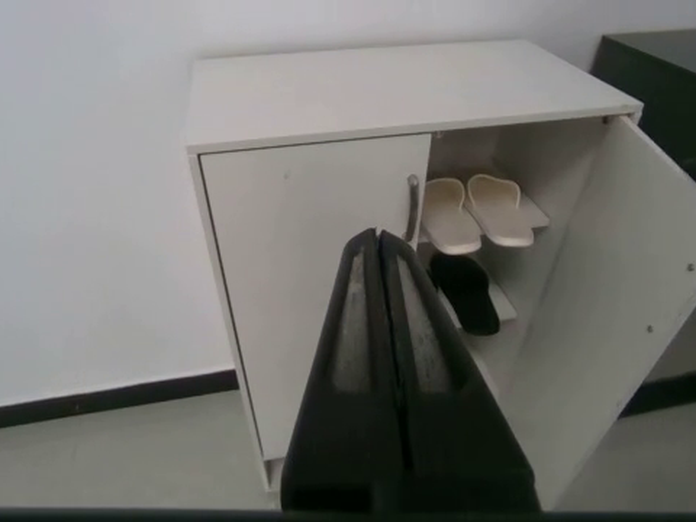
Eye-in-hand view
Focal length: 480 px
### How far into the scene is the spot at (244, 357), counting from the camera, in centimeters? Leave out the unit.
61.6

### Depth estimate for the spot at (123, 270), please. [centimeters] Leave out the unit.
83.6

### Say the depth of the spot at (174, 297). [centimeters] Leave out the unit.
90.0

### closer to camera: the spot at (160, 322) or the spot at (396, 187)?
spot at (396, 187)

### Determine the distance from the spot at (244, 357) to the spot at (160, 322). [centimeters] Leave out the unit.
39.5

